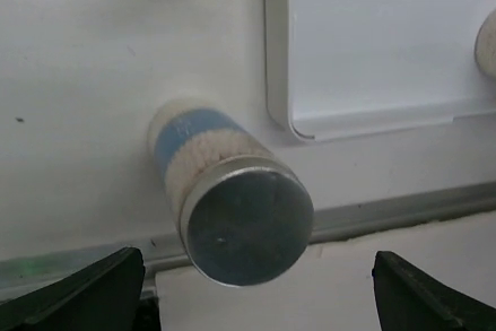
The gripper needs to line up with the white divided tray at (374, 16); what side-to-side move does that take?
right: 7.8 cm
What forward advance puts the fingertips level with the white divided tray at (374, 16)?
23.0 cm
